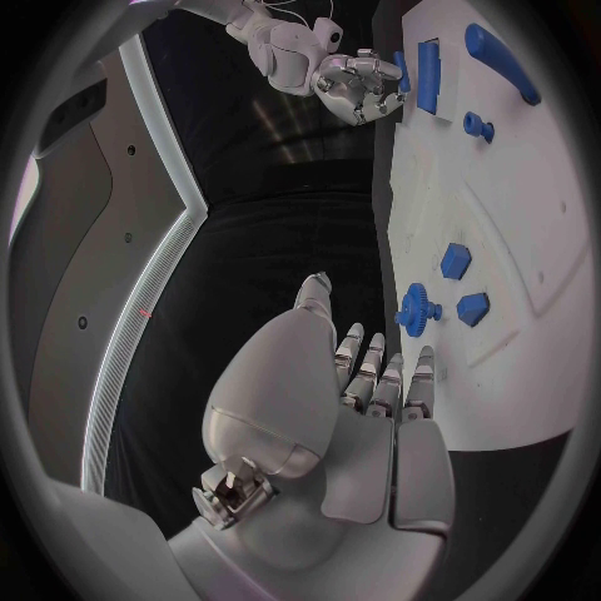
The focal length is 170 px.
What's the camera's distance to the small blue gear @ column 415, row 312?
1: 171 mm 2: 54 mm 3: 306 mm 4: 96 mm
1
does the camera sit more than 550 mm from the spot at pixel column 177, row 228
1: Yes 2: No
1
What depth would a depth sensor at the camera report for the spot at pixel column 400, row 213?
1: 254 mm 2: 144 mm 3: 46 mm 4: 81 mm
1
